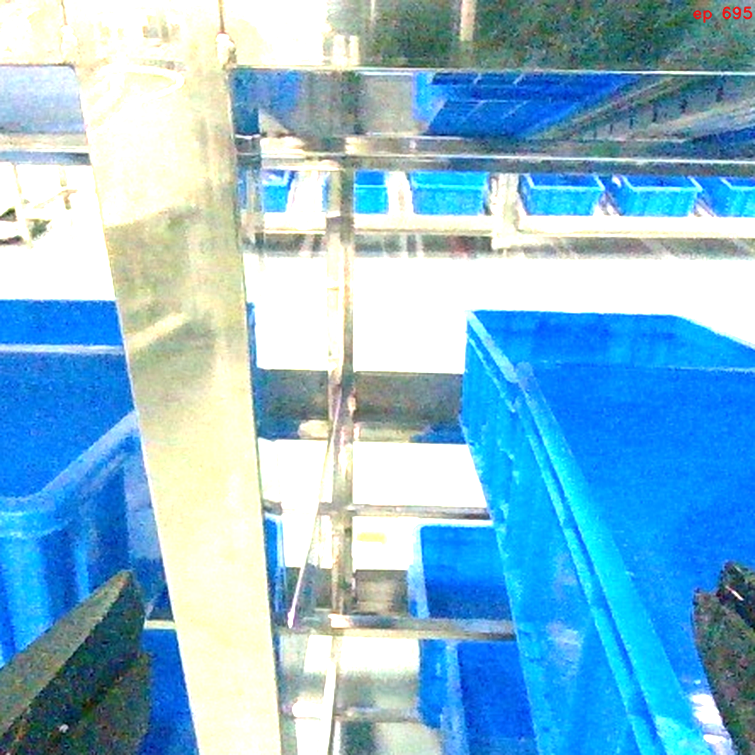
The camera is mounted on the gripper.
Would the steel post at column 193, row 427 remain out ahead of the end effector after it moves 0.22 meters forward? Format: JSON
{"estimate": false}

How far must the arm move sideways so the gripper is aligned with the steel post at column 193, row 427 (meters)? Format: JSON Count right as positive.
{"right_m": -0.062}

